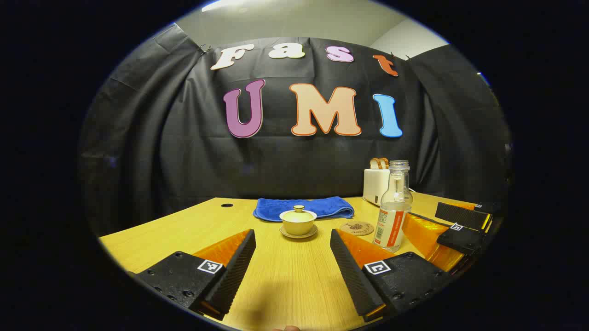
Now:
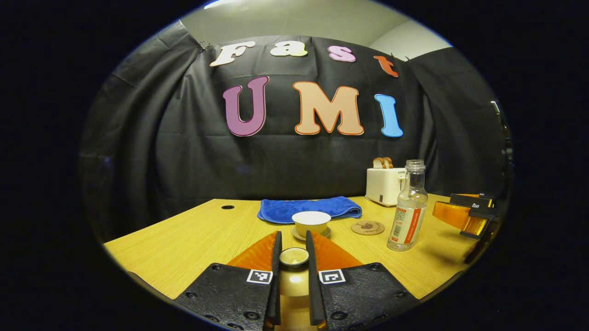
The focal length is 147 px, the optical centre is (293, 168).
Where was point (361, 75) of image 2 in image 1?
[359, 75]
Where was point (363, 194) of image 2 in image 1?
[361, 194]
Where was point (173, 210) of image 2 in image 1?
[176, 208]
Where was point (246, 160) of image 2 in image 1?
[245, 161]
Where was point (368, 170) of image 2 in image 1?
[365, 170]
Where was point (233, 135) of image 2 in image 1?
[233, 136]
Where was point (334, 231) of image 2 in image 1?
[322, 230]
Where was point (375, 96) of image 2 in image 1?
[374, 96]
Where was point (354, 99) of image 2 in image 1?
[351, 100]
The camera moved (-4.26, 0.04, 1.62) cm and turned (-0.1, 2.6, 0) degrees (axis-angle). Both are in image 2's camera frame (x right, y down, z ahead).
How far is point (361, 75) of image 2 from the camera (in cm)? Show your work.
In image 1: (359, 75)
Lens distortion: too large to triangulate
Estimated depth ≈ 64.8 cm
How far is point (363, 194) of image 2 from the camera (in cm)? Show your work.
In image 1: (361, 194)
Lens distortion: too large to triangulate
Estimated depth ≈ 68.2 cm
